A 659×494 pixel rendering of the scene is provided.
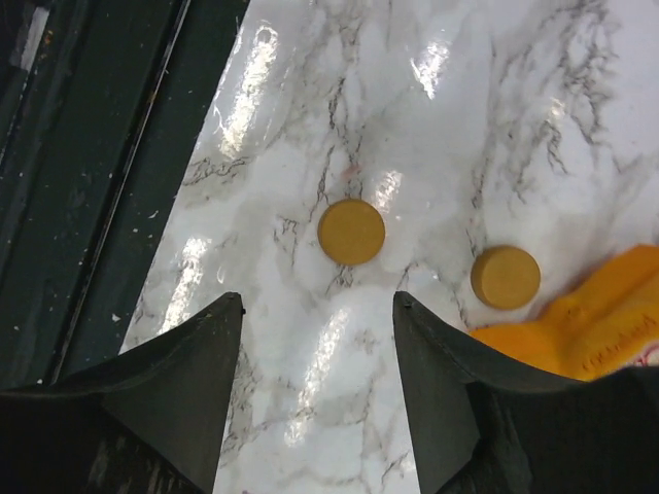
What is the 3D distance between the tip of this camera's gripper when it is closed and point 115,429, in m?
0.090

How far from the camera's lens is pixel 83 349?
10.01 inches

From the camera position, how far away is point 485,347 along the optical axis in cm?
9.2

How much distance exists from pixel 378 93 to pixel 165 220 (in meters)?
0.151

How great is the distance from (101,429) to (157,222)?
0.206 metres

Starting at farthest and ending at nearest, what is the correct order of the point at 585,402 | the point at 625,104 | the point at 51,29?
1. the point at 625,104
2. the point at 51,29
3. the point at 585,402

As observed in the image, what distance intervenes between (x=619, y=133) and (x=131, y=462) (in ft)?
0.990

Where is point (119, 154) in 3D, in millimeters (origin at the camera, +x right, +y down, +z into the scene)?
(-127, -57, 241)

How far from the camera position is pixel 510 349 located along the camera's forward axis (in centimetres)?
22.4

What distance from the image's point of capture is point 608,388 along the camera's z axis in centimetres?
3.7

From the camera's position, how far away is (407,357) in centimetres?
11.9

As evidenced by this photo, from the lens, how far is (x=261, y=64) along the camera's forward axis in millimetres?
237

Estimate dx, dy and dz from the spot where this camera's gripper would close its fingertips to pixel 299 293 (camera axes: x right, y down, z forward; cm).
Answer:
(-1.5, 0.8, 10.3)

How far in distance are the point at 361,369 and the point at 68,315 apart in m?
0.188

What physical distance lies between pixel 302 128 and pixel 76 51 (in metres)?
0.137

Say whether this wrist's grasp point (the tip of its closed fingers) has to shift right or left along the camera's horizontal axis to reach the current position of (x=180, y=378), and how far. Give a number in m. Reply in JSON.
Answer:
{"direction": "left", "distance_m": 0.028}

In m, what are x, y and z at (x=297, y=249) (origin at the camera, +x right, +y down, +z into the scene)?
(-0.022, 0.000, 0.249)

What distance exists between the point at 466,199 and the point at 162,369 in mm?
213

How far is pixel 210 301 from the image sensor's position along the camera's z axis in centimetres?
25.0

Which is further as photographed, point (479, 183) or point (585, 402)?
point (479, 183)

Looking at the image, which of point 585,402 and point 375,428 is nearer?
point 585,402

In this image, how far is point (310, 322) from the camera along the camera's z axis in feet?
0.833

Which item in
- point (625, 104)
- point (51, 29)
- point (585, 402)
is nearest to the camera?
point (585, 402)

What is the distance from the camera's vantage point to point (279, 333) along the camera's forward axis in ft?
0.832

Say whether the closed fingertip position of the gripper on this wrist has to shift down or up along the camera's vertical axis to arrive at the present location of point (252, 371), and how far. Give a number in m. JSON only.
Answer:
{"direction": "down", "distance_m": 0.057}

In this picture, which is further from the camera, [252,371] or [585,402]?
[252,371]

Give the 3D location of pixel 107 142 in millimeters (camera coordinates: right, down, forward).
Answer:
(-134, -63, 238)
